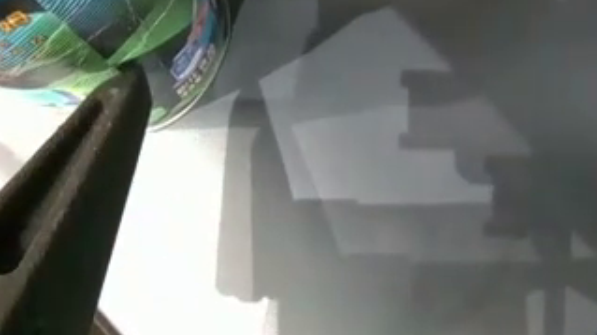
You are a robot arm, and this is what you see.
Depth to the spot at pixel (349,101), please.
a. 197 mm
b. 89 mm
c. 133 mm
a.

Could you estimate how far the spot at pixel (81,160) is from the camera?
a. 57 mm
b. 163 mm
c. 97 mm
c.

What depth would a depth sensor at the camera report for the spot at pixel (47,296)?
a. 347 mm
b. 83 mm
c. 169 mm
b.

Please tell me the depth of the spot at pixel (347,85) as seen from the camera.
a. 105 mm
b. 198 mm
b.

I need to know which of the spot at pixel (472,276) and the spot at pixel (66,216) is farther from the camera.
a. the spot at pixel (66,216)
b. the spot at pixel (472,276)
b.

